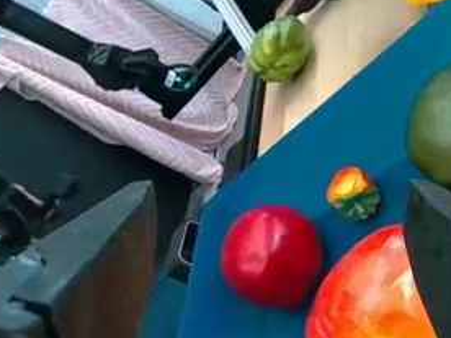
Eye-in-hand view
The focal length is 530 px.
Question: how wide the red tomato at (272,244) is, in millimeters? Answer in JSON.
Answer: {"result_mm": 63}

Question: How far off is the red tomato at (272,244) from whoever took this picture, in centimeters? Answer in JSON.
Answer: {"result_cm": 32.0}

